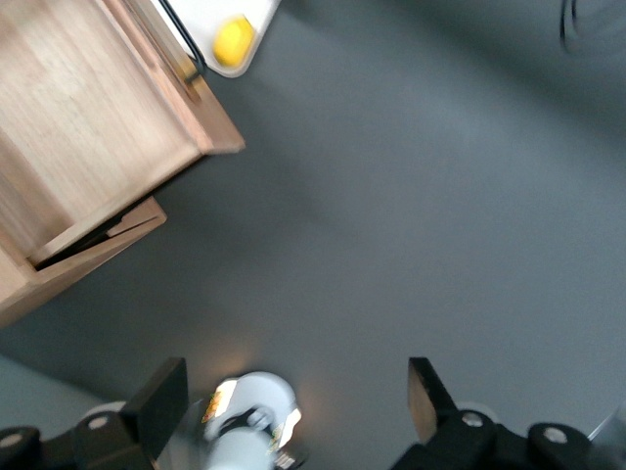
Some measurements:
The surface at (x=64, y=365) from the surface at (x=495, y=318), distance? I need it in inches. 37 in
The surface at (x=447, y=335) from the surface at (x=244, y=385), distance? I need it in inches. 17 in
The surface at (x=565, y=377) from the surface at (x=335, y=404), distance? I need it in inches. 19 in
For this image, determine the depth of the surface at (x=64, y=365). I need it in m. 0.84 m
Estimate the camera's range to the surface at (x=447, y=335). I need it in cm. 78 cm
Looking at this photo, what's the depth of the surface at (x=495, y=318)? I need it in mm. 764 mm
